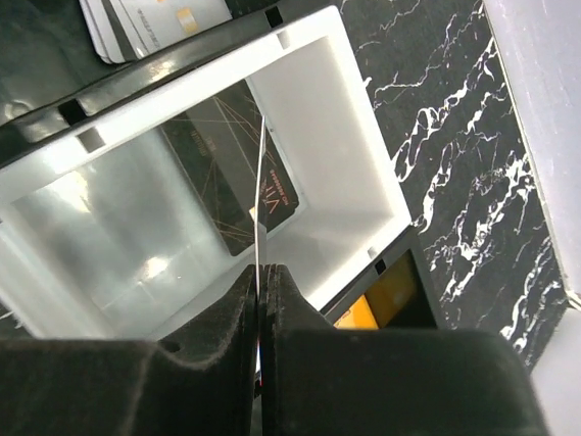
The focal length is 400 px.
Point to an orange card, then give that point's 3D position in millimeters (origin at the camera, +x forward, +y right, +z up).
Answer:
(359, 315), at (268, 46, -65)

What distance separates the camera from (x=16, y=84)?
177 mm

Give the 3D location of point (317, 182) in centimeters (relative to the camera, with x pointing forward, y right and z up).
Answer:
(24.1, 1.6, 2.1)

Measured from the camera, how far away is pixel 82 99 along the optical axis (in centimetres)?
12.7

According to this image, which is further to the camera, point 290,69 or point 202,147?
point 202,147

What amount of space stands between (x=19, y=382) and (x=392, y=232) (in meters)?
0.20

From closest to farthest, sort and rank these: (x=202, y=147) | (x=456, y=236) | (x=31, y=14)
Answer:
(x=31, y=14) → (x=202, y=147) → (x=456, y=236)

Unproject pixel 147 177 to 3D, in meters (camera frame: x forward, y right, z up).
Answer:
(0.214, -0.076, 0.022)

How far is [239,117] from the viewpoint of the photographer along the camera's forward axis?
237mm

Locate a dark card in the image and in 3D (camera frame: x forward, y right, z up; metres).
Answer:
[213, 181], at (0.233, -0.044, 0.021)

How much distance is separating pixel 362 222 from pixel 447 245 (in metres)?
0.20

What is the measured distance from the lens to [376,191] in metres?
0.21

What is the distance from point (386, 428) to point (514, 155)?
0.48 metres

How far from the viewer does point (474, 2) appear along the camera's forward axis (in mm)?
376

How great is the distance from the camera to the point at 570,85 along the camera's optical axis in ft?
1.34

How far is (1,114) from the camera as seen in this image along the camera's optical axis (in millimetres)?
175

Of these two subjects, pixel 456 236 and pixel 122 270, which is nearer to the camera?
pixel 122 270

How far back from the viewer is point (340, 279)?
0.20 m

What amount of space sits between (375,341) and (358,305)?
240 millimetres
